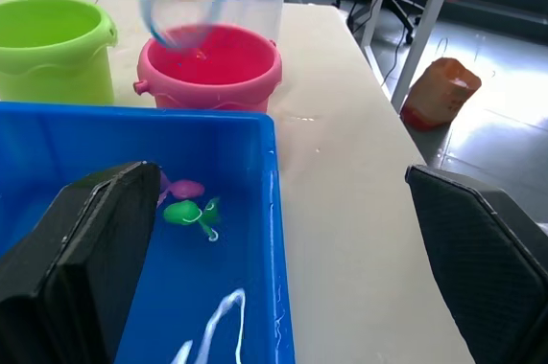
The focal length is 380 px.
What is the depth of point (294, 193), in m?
0.30
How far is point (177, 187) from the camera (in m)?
0.26
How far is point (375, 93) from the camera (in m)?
0.43
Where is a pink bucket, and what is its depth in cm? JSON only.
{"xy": [231, 54], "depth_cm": 31.7}
